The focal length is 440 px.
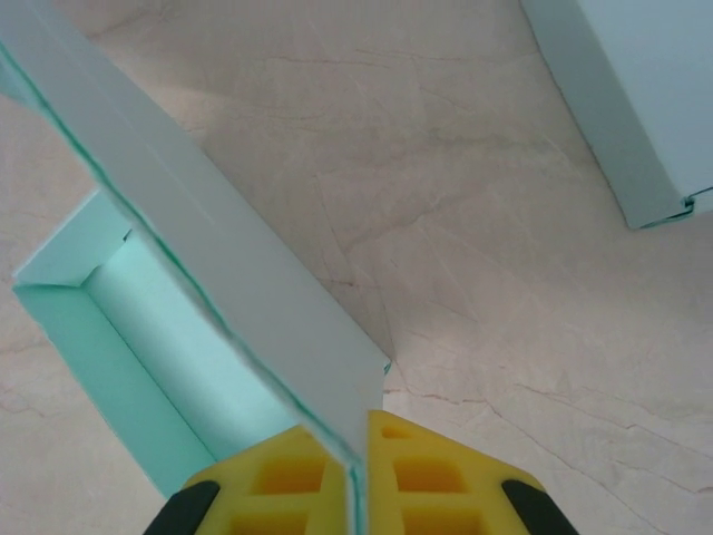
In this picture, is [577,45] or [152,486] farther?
[152,486]

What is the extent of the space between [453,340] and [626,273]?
0.264ft

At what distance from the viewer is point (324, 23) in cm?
22.6

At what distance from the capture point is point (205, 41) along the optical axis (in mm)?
240

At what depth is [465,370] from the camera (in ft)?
0.66

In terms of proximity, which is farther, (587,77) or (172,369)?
(172,369)

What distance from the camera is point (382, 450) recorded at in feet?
0.24

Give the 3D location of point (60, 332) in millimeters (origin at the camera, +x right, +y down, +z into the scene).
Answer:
(-140, 31, 208)

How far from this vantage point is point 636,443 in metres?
0.19

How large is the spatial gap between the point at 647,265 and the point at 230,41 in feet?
0.77

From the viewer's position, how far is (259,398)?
0.22 metres

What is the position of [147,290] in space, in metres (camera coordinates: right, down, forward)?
(-0.109, 0.011, 0.234)

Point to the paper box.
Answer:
(257,302)

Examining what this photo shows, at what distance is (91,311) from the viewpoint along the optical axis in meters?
0.23

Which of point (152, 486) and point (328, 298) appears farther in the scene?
point (152, 486)

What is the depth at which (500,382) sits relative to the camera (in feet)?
0.65

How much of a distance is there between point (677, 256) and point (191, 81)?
10.04 inches
